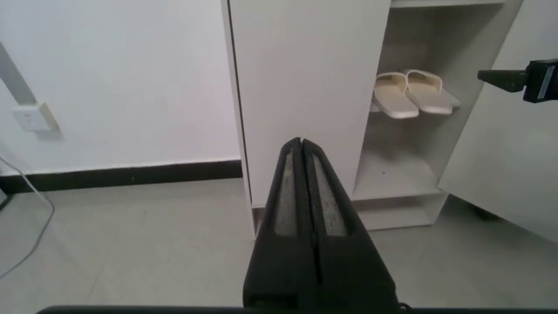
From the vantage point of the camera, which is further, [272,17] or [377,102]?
[377,102]

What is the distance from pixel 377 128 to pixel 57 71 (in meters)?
0.729

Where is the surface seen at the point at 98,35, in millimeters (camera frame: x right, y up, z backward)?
(-349, 247, -557)

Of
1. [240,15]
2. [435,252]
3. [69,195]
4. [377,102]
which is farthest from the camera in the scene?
[69,195]

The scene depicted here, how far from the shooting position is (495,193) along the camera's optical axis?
505mm

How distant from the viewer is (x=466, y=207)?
713mm

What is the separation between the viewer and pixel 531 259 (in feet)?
1.992

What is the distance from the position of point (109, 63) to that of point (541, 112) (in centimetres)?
76.7

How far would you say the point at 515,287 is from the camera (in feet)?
1.848

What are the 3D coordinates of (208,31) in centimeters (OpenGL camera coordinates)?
(-13.5, 25.8, -56.9)

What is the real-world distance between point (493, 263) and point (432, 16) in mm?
533

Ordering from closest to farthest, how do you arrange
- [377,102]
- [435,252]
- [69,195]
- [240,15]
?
[240,15] → [377,102] → [435,252] → [69,195]

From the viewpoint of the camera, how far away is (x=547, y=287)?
1.850 ft

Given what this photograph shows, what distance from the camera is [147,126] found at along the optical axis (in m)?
0.679

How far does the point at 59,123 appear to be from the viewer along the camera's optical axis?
2.148 ft

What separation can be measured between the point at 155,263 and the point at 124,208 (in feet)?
0.654

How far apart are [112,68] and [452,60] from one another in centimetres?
67.5

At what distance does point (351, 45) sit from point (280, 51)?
0.098m

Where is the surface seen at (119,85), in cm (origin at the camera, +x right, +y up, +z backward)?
(-34.1, 16.3, -61.8)

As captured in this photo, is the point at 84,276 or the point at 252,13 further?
the point at 84,276

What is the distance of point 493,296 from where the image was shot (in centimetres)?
54.8

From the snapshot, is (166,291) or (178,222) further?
(178,222)

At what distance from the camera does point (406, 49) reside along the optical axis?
1.987 feet
